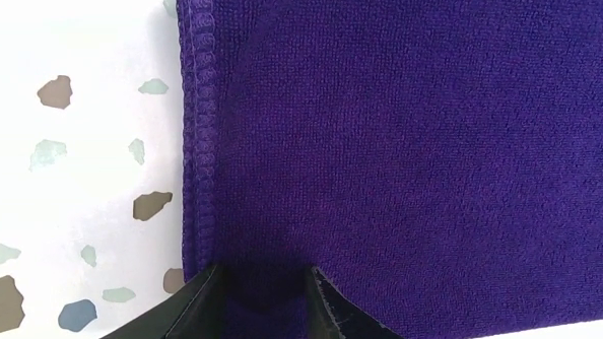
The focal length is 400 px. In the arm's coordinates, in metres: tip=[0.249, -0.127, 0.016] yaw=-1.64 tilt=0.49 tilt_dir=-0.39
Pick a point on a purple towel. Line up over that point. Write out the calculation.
Purple towel: at (394, 118)
Going straight down, the gripper lands at: (262, 272)
Gap right in the picture ≈ 0.048 m
Gap up in the picture ≈ 0.056 m
Picture right, in the arm's axes = (cos(yaw), sin(yaw)) = (cos(-1.64), sin(-1.64)) = (-0.069, -0.998)
Picture up, in the arm's axes = (-sin(yaw), cos(yaw)) = (0.998, -0.069)
Move = gap right × picture right + gap up × picture up = 0.048 × (-0.069, -0.998) + 0.056 × (0.998, -0.069) = (0.053, -0.052) m
New position = tip + move = (0.249, -0.127) + (0.053, -0.052) = (0.302, -0.179) m
Length of the move = √(0.053² + (-0.052)²) = 0.074 m
Already lined up (within 0.02 m)? 0.074 ≥ 0.02, so no
